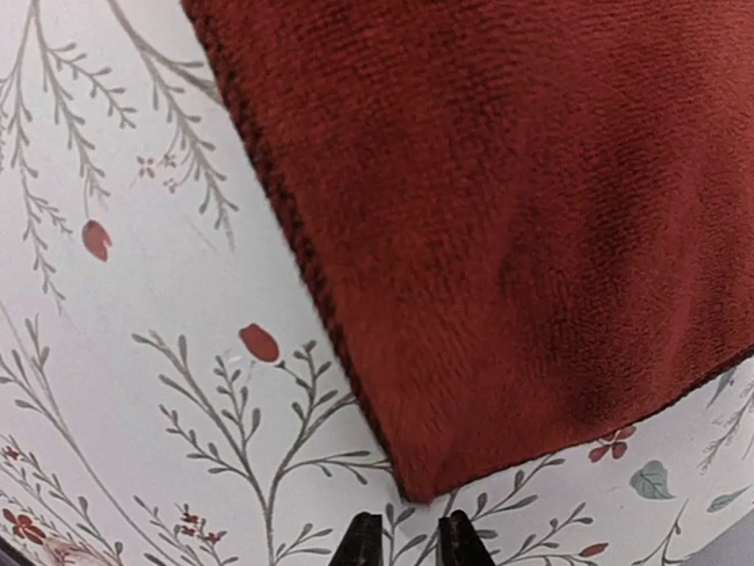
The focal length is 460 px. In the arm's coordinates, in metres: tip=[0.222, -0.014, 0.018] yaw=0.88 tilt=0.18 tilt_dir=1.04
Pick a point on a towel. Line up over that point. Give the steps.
Towel: pixel (549, 183)
Going straight down, the gripper lands at: (399, 494)
Offset right in the picture ≈ 0.028 m
Offset up in the picture ≈ 0.071 m
Picture right, in the arm's axes = (cos(yaw), sin(yaw)) = (cos(0.88), sin(0.88)) = (0.637, 0.771)
Picture up, in the arm's axes = (-sin(yaw), cos(yaw)) = (-0.771, 0.637)
Move = offset right · picture right + offset up · picture up = 0.028 · (0.637, 0.771) + 0.071 · (-0.771, 0.637) = (-0.037, 0.067) m
Goal = tip + move = (0.222, -0.014) + (-0.037, 0.067) = (0.185, 0.053) m
Length of the move = √((-0.037)² + 0.067²) = 0.077 m
Lined up before the move (within 0.02 m)? 0.077 ≥ 0.02, so no
